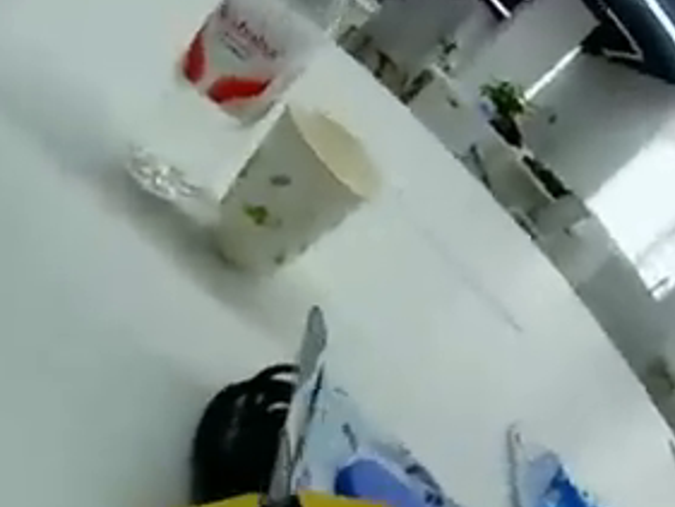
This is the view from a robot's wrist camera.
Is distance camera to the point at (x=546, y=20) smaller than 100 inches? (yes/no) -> no
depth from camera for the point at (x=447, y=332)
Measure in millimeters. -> 429 millimeters
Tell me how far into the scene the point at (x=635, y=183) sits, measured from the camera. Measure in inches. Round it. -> 155 inches
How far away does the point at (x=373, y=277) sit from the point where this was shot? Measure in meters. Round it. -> 0.39 meters
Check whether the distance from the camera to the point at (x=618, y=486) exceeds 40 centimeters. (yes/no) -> yes
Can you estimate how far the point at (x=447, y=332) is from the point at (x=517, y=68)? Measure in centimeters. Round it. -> 614 centimeters
